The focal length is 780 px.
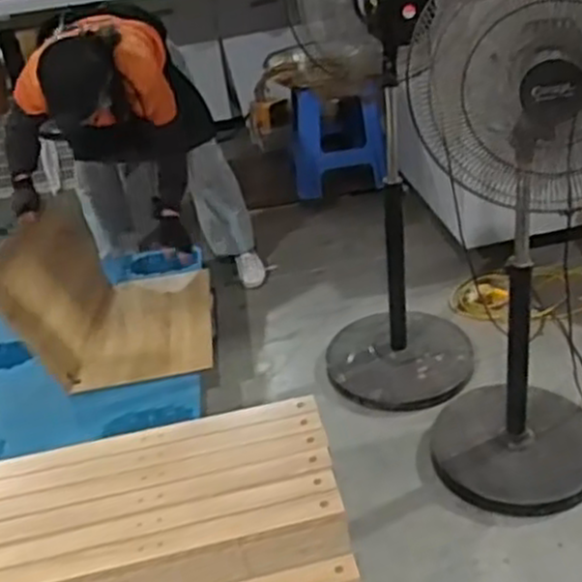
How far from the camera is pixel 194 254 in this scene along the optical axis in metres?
2.340

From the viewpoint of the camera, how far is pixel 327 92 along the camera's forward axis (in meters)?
2.766

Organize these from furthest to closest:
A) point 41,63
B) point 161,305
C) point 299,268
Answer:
point 299,268, point 161,305, point 41,63

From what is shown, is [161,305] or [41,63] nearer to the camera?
[41,63]

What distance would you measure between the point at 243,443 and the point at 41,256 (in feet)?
3.417

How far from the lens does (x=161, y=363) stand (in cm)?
207.3

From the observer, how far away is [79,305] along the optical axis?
2.256 metres

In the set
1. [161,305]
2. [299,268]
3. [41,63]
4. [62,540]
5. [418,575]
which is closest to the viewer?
[62,540]

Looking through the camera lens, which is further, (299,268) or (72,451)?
(299,268)

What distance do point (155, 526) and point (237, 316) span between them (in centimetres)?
115.5

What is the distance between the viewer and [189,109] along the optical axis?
222.7 cm

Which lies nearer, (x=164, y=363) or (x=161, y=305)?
(x=164, y=363)

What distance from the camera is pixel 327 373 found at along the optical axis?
7.055 feet

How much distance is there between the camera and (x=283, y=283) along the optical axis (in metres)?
2.533

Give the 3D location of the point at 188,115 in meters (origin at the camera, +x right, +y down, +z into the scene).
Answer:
(-0.298, -0.508, 2.230)

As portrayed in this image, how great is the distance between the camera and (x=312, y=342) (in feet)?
7.409

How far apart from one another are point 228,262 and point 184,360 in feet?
1.966

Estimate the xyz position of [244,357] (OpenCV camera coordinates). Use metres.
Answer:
(-0.133, 0.188, 2.268)

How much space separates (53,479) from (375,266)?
4.927 ft

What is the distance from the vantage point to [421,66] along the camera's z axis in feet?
5.506

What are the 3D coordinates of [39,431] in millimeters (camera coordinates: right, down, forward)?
(-603, 334, 1940)

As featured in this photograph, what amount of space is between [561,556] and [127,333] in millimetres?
1239

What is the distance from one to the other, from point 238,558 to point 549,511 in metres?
0.767
